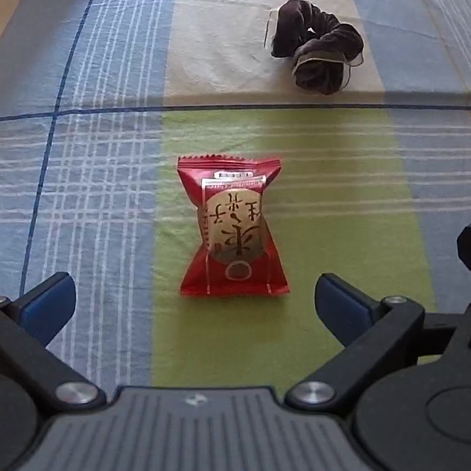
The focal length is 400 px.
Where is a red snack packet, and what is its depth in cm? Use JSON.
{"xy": [235, 259], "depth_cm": 17.9}
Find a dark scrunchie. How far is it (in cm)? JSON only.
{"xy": [307, 31], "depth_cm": 22.1}
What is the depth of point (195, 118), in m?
0.239
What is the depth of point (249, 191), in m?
0.182
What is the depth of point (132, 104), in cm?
24.9
